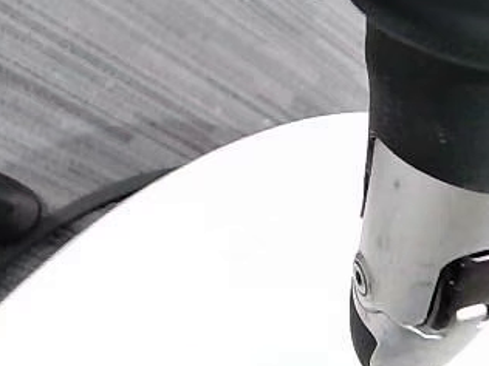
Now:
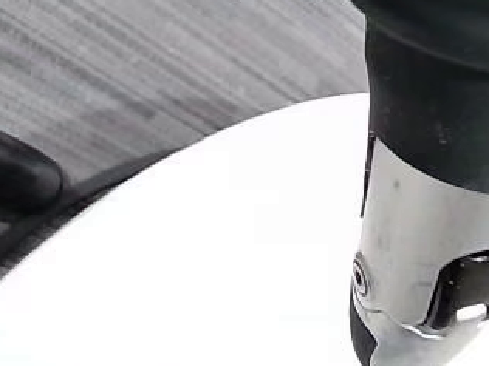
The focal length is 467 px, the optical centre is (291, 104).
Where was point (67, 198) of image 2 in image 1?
[44, 227]
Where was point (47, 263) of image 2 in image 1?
[32, 298]
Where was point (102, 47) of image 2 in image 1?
[77, 73]
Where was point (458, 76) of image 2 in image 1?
on the gripper
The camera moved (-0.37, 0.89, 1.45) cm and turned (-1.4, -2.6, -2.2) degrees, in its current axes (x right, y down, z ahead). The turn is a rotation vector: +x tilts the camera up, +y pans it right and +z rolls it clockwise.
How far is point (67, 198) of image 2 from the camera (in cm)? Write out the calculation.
In image 1: (44, 227)
Lens distortion: small
With the camera's turn undone = (44, 227) rotated by (1.4, 2.6, 2.2) degrees = (68, 203)
Disparity in y = 203 − 198 = 5 px, too small to triangulate
Depth ≈ 57.3 cm
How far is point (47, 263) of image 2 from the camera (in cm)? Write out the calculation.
In image 1: (32, 298)
Lens distortion: small
With the camera's turn undone = (32, 298) rotated by (1.4, 2.6, 2.2) degrees = (55, 271)
Disparity in x = 55 − 47 = 8 px, too small to triangulate
Depth ≈ 20.9 cm
